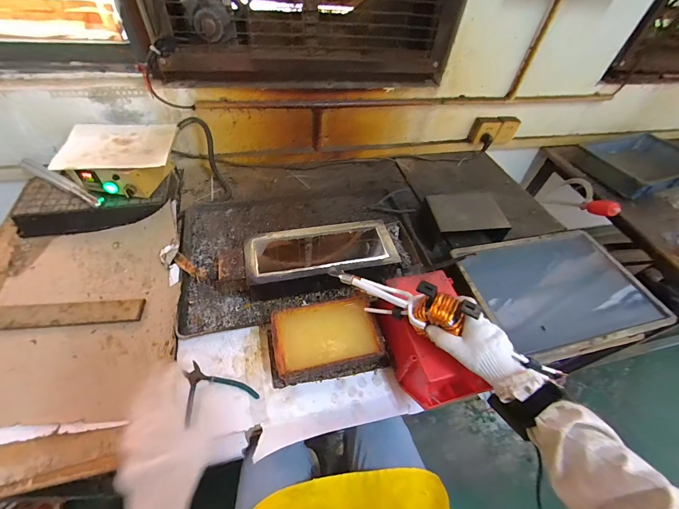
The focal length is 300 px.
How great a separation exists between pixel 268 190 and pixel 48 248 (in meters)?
0.580

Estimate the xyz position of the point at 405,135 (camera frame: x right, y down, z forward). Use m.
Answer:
(0.254, -0.462, 1.145)

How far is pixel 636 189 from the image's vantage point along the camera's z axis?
111.8 cm

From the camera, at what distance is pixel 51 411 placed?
531mm

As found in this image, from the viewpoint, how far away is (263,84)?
88.4 centimetres

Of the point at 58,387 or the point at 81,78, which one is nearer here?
the point at 58,387

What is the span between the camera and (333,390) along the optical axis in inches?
22.18

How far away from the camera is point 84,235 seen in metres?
0.787

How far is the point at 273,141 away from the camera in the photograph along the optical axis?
3.219 feet

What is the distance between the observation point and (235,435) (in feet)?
1.669

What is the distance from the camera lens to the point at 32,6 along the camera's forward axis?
0.704 meters

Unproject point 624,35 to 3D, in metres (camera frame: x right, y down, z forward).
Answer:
(1.019, -0.784, 1.059)

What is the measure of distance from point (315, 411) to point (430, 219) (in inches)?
22.98

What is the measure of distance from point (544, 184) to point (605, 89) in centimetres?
41.1

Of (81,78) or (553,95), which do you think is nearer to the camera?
(81,78)

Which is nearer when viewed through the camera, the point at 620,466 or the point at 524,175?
the point at 620,466

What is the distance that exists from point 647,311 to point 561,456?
0.650 metres

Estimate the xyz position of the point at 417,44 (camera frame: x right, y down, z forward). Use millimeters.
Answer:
(241, -648, 912)

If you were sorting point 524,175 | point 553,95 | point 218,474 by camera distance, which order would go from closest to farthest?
point 218,474 < point 553,95 < point 524,175

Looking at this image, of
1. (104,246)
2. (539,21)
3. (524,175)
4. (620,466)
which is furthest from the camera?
(524,175)

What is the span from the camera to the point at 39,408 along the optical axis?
531 millimetres

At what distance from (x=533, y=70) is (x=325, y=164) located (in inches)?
38.40

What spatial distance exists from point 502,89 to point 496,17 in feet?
0.826
